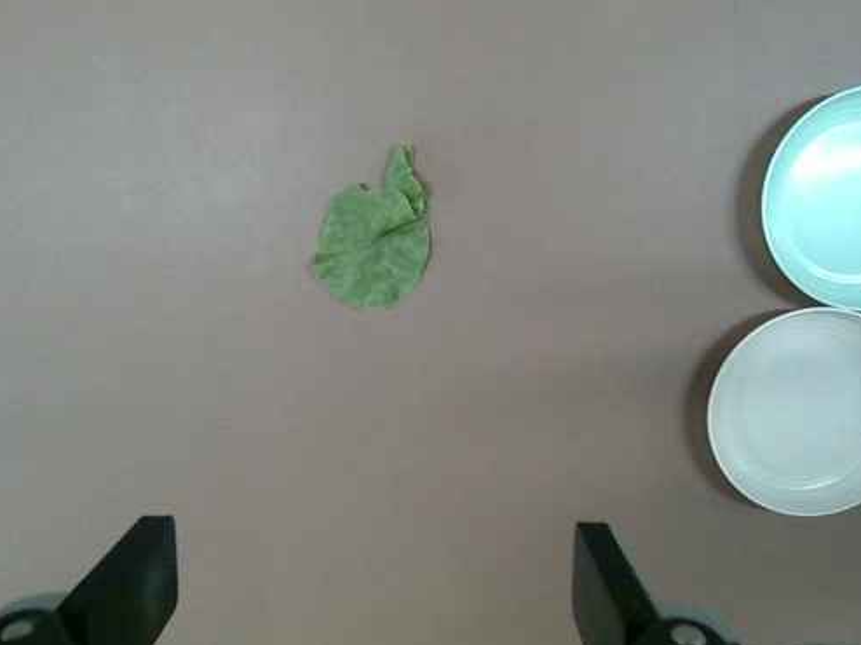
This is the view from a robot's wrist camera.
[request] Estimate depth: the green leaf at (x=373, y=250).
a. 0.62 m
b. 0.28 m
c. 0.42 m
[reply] a
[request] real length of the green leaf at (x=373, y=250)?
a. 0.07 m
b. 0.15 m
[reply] b
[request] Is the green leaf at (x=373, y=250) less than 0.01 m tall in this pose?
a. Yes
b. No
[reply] b
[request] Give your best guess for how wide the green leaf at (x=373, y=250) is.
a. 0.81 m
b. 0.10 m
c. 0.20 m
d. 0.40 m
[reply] b
